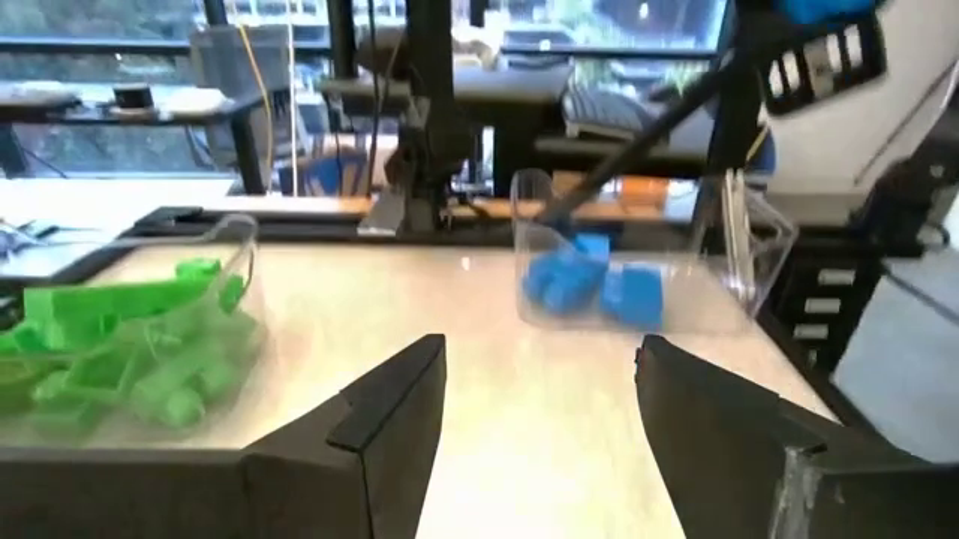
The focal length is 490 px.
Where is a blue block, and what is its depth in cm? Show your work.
Position in the image: (631, 298)
Opposite edges: (601, 298), (663, 298)
Size in pixels = 663 - 601 = 62 px
Real size ≈ 6.2 cm
Depth = focal length * real size / size in pixels = 490 * 6.2 / 62 = 49.0 cm
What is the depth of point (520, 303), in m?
0.490
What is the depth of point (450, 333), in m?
0.464
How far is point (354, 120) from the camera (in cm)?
97.7
